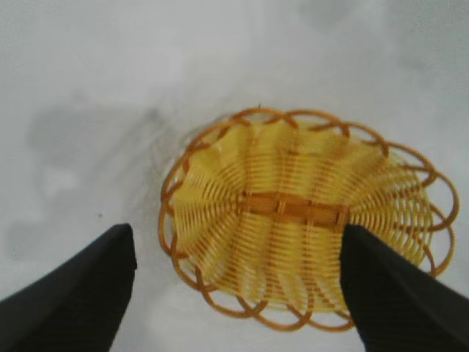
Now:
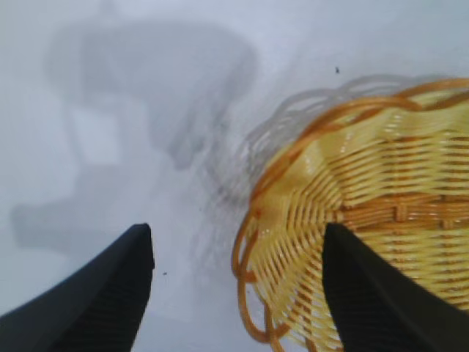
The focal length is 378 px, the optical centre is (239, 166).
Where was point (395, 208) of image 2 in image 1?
[278, 202]
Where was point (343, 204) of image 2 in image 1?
[244, 190]
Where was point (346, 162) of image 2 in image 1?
[252, 159]
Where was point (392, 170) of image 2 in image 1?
[280, 174]
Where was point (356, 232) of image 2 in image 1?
[249, 214]
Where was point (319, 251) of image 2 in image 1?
[221, 220]
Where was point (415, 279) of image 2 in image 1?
[283, 260]
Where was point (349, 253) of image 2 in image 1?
on the gripper
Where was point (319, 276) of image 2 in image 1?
[217, 237]
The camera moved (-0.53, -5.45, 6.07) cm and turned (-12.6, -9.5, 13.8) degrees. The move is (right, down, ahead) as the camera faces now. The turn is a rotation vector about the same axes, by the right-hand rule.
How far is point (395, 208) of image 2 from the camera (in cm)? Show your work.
In image 1: (278, 202)
Lens distortion: small
Without the rotation = (278, 202) rotated by (12.6, 9.5, -13.8) degrees = (341, 100)
Disparity in y = 100 - 208 = -108 px
Pixels from centre = 100 - 166 = -66 px
Depth = (focal length · move down - pixels from centre · move ahead) / disparity = (378 · (-5.45) - (-66) · 6.07) / (-108) = (-2060.1 - (-400.62)) / (-108) = -1659.48 / (-108) = 15.4 cm
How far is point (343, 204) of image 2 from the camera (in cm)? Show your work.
In image 1: (244, 190)
Lens distortion: small
Without the rotation = (244, 190) rotated by (12.6, 9.5, -13.8) degrees = (303, 97)
Disparity in y = 97 - 204 = -107 px
Pixels from centre = 97 - 166 = -69 px
Depth = (focal length · move down - pixels from centre · move ahead) / disparity = (378 · (-5.45) - (-69) · 6.07) / (-107) = (-2060.1 - (-418.83)) / (-107) = -1641.27 / (-107) = 15.3 cm
